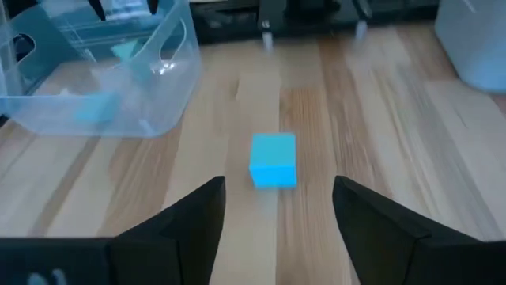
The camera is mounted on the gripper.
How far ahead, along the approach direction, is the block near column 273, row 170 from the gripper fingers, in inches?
2.5 in
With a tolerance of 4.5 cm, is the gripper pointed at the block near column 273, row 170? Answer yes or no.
Yes
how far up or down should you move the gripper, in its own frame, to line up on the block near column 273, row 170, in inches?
Down: 0.9 in
